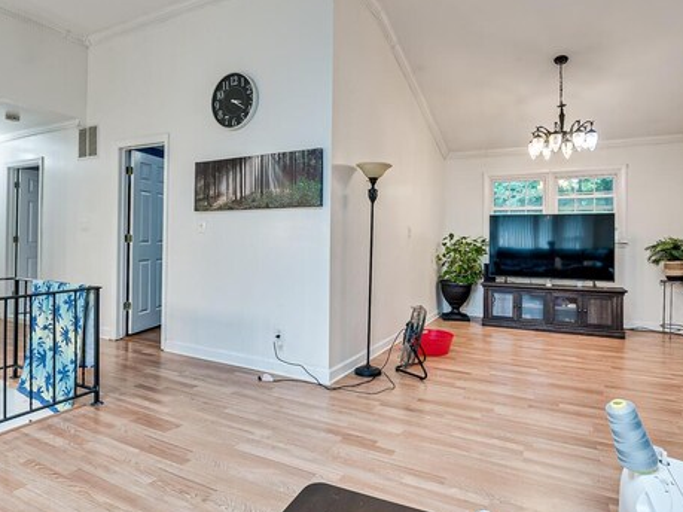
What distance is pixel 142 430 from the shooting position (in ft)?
8.47

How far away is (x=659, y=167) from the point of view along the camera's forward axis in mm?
5518

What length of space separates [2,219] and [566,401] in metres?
6.83

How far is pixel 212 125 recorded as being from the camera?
3.86m

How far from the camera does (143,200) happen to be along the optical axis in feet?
15.7

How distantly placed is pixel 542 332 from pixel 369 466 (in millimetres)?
4043

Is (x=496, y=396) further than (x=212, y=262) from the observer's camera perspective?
No

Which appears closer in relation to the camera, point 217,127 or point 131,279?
point 217,127

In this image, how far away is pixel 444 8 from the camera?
12.3 feet

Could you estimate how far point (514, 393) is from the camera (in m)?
3.24

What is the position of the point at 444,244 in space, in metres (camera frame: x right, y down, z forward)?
(1.52, -0.18, 6.33)

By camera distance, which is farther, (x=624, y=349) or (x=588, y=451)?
(x=624, y=349)

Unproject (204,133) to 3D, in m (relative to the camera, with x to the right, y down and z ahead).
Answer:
(-1.27, -1.14, 3.90)

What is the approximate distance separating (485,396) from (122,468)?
2.35 m

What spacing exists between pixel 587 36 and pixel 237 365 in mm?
4406

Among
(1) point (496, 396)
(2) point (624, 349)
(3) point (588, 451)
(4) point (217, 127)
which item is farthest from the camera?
(2) point (624, 349)

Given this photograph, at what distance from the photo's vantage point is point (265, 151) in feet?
11.7

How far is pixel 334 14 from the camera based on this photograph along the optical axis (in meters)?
3.24

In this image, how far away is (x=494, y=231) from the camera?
6092 mm

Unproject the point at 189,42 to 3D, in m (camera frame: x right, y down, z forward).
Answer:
(-1.44, -2.03, 3.96)

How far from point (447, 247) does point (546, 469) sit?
414cm

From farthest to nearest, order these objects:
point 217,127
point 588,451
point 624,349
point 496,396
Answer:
point 624,349, point 217,127, point 496,396, point 588,451

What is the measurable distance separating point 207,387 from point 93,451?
1001mm
